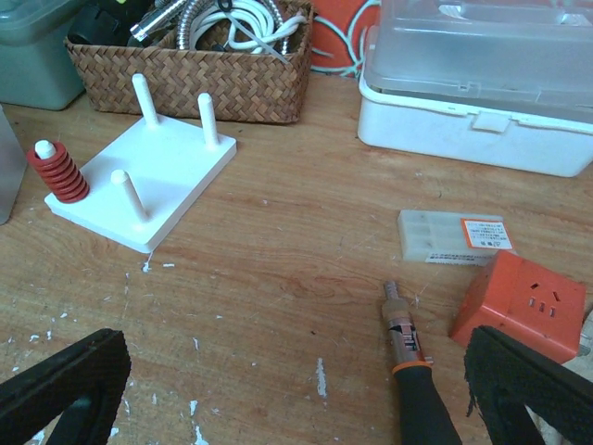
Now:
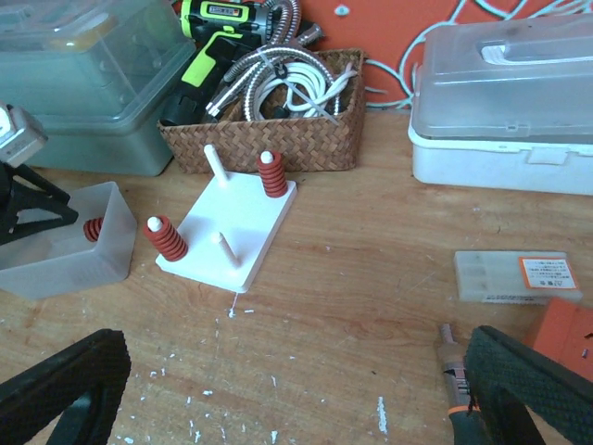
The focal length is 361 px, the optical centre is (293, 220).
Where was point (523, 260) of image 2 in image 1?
[465, 222]
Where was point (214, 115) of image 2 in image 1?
[140, 40]
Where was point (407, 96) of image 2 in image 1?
[352, 63]
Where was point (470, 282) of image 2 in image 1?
[415, 240]
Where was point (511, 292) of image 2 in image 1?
[455, 251]
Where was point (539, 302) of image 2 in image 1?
[478, 263]
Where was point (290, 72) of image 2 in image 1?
[235, 7]
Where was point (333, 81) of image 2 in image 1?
[282, 22]
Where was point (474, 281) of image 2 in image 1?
[419, 239]
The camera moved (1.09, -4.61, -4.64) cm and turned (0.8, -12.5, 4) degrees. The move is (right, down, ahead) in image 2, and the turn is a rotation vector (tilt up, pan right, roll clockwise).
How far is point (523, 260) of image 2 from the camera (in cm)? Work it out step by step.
Match in image 1: (465, 222)
Lens distortion: small
With the camera's turn undone = (465, 222) rotated by (-0.8, 12.5, -4) degrees = (575, 211)
Shift in x = 575 - 523 = 52 px
Pixels from centre = 575 - 293 = 282 px
Depth = (focal length * move right - pixels from centre * move ahead) / shift = (361 * 1.09 - 282 * (-4.64)) / 52 = (393.49 - (-1308.48)) / 52 = 1701.97 / 52 = 32.7 cm
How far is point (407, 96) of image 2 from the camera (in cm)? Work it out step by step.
Match in image 1: (352, 63)
Lens distortion: small
With the camera's turn undone = (352, 63) rotated by (-0.8, 12.5, -4) degrees = (425, 53)
Shift in y = 53 - 96 = -43 px
Pixels from centre = 53 - 220 = -167 px
Depth = (focal length * move down - pixels from centre * move ahead) / shift = (361 * (-4.61) - (-167) * (-4.64)) / (-43) = (-1664.21 - 774.88) / (-43) = -2439.09 / (-43) = 56.7 cm
